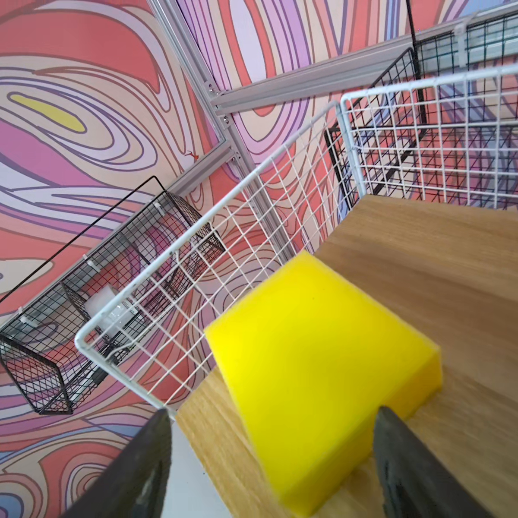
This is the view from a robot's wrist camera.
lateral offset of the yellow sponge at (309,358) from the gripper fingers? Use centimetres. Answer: Right: 1.8 cm
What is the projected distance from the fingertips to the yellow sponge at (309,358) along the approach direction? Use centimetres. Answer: 2.6 cm
